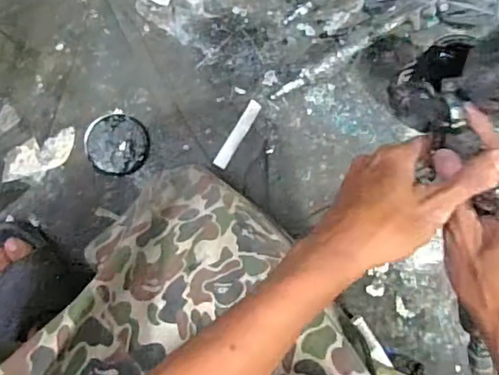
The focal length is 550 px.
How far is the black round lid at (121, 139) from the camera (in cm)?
76.0
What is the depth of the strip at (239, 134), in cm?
76.1
